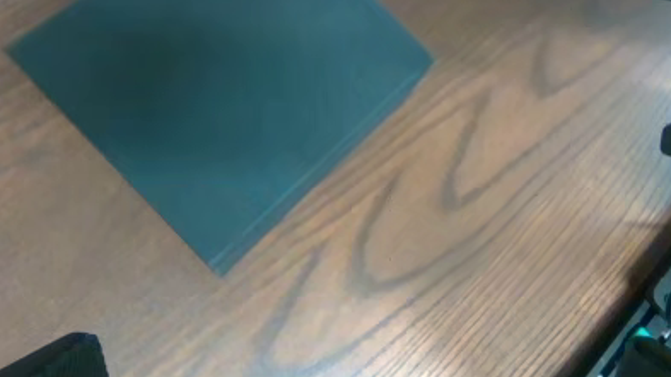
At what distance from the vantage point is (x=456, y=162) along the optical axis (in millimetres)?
450

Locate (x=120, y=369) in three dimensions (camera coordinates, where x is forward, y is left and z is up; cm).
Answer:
(37.9, 14.3, -12.1)

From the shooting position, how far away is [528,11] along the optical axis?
0.49 metres

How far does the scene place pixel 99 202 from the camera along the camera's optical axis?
0.40 meters

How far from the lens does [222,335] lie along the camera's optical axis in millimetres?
395

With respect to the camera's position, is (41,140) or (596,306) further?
(596,306)

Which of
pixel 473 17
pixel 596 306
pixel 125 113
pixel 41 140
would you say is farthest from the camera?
pixel 473 17

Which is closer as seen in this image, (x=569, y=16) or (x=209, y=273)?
(x=209, y=273)

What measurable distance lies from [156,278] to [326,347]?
13.0 cm

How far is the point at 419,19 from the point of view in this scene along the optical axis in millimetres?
472

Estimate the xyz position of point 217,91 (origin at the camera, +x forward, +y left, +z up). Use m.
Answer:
(0.344, 0.072, 0.060)

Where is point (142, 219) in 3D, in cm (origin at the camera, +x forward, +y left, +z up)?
(40.1, 13.7, -2.2)

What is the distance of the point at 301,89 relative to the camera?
1.159ft

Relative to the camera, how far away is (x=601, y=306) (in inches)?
17.52

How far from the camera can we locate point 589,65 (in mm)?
491

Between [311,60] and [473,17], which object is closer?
[311,60]

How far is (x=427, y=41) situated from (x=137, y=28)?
239 mm

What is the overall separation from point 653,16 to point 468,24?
0.637 ft

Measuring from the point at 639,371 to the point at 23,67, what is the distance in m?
0.35

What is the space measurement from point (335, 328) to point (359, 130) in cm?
14.9

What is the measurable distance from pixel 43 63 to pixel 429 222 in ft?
0.94

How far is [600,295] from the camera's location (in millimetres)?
446

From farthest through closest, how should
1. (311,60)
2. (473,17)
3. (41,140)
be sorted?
(473,17) → (41,140) → (311,60)
